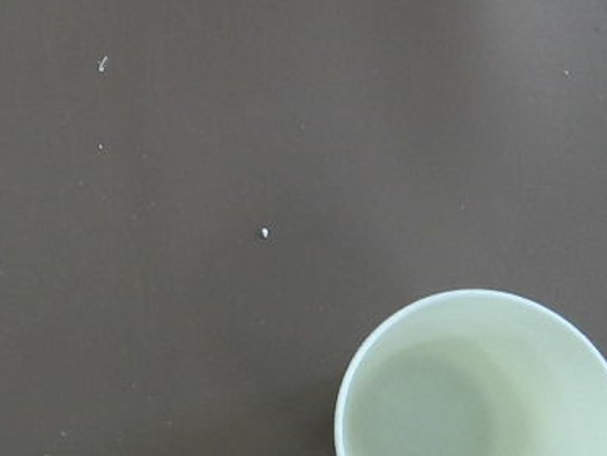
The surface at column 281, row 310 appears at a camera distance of 11.5 inches.
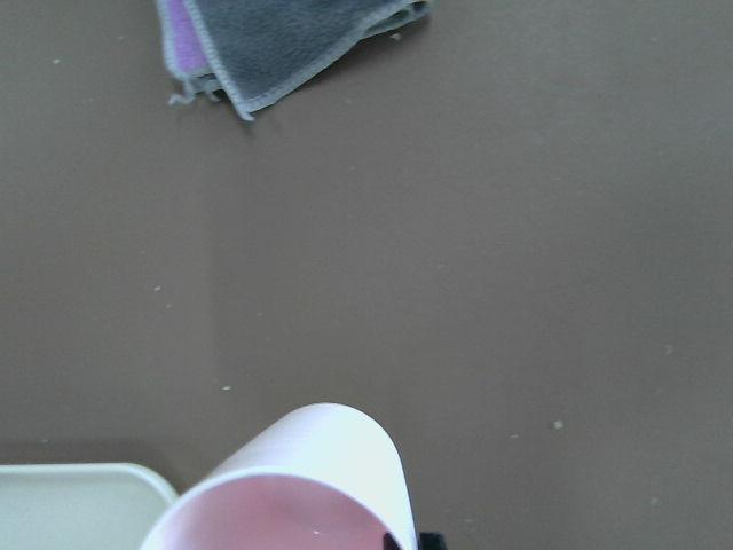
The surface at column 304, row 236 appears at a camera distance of 9.9 inches.
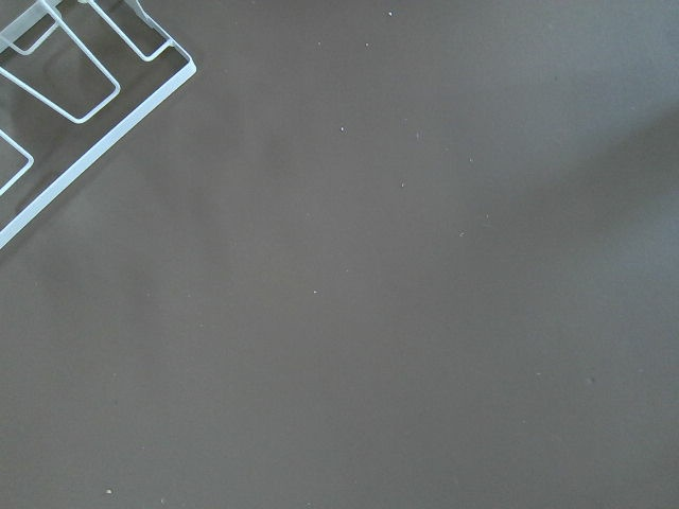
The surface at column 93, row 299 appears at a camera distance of 14.7 inches.
